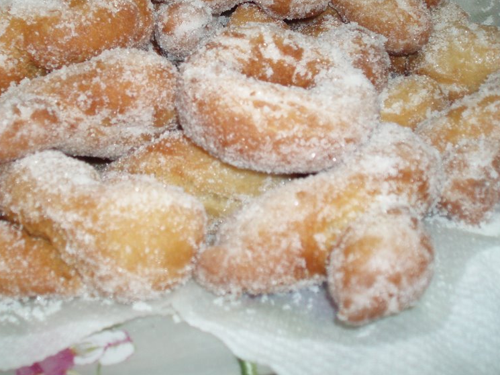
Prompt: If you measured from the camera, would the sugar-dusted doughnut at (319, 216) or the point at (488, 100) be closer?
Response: sugar-dusted doughnut at (319, 216)

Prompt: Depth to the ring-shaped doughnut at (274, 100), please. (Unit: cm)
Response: 30.2

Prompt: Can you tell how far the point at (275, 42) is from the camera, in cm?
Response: 33.1

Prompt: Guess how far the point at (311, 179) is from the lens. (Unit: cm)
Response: 30.2

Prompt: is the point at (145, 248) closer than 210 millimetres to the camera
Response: No.

